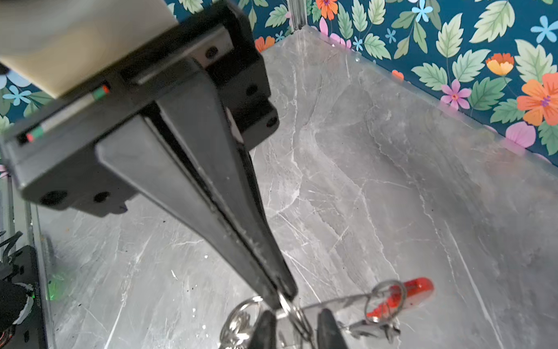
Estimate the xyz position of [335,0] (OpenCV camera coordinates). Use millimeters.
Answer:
(135, -388, 634)

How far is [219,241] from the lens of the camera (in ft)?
0.31

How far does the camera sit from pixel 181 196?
0.10m

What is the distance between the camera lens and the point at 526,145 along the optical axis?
0.44 meters

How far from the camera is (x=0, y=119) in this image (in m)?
0.56

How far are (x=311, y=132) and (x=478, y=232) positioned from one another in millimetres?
307

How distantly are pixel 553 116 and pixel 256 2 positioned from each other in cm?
65.8

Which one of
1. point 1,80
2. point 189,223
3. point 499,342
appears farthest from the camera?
point 1,80

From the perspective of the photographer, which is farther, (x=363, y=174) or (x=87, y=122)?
(x=363, y=174)

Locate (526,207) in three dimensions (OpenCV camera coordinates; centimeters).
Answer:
(35.5, 4.4, 37.5)

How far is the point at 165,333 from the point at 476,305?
0.40 m

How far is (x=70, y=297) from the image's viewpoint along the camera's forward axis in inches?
17.35

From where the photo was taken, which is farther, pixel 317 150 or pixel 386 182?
pixel 317 150

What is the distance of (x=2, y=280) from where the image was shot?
0.42 meters

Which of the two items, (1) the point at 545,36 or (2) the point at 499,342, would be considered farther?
(1) the point at 545,36

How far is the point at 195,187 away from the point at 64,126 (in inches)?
1.90

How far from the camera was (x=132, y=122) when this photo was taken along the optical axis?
0.315 ft

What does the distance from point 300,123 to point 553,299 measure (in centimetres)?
43.6

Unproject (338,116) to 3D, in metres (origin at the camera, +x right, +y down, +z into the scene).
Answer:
(0.122, -0.108, 0.537)

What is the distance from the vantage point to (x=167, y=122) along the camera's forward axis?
98 millimetres

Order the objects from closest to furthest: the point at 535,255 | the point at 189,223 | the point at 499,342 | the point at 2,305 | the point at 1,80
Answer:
the point at 189,223
the point at 499,342
the point at 535,255
the point at 2,305
the point at 1,80

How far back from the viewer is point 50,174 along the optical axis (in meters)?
0.09

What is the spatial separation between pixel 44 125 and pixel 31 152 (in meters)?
0.01
